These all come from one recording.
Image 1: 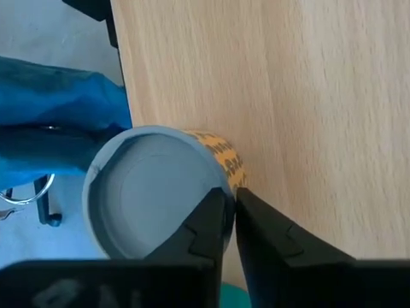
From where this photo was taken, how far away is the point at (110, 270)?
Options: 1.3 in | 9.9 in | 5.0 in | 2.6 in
1.3 in
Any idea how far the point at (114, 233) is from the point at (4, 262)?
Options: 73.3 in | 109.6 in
73.3 in
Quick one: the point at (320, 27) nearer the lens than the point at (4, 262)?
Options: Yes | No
Yes
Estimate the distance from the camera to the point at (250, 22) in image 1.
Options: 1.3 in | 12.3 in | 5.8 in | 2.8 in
5.8 in
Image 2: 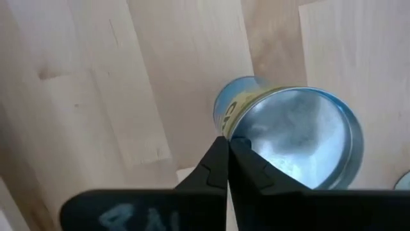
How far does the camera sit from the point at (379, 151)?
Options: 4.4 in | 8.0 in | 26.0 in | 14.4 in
8.0 in
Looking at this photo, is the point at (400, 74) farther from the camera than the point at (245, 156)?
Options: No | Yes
Yes
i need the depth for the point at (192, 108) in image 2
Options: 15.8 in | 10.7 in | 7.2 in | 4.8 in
7.2 in
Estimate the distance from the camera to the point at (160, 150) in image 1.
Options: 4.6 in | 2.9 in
4.6 in
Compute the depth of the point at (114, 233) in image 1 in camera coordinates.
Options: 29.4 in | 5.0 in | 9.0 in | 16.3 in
5.0 in
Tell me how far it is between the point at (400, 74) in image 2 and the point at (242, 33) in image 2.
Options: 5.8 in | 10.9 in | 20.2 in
5.8 in
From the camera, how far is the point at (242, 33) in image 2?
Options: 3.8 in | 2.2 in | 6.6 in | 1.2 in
6.6 in
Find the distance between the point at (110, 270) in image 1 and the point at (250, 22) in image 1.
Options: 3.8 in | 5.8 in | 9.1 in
5.8 in
